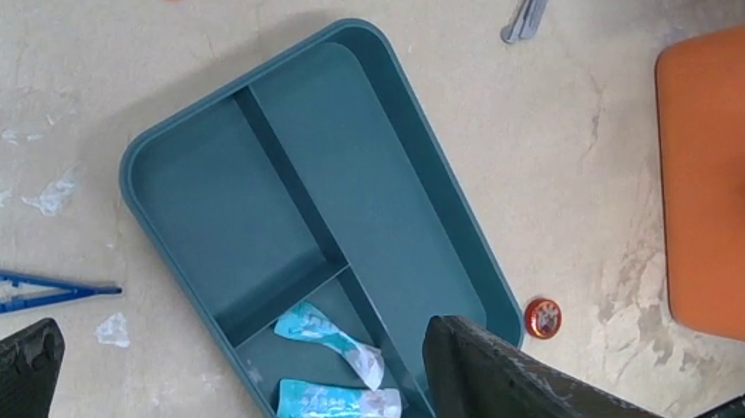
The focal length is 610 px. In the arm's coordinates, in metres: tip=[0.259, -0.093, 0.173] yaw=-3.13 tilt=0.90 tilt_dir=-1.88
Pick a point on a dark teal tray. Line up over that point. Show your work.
Dark teal tray: at (292, 192)
Where the gripper would land: (146, 280)
Offset right in the picture ≈ 0.074 m
Offset up in the picture ≈ 0.045 m
Picture right, in the arm's axes = (cos(yaw), sin(yaw)) = (cos(-3.13), sin(-3.13)) = (-1.000, -0.012)
Picture up, in the arm's axes = (-sin(yaw), cos(yaw)) = (0.012, -1.000)
Move = offset right · picture right + offset up · picture up = 0.074 · (-1.000, -0.012) + 0.045 · (0.012, -1.000) = (-0.073, -0.046) m
New position = tip + move = (0.259, -0.093) + (-0.073, -0.046) = (0.186, -0.139) m
Length of the move = √((-0.073)² + (-0.046)²) = 0.086 m
Lined up to begin with (within 0.02 m)? 0.086 ≥ 0.02, so no
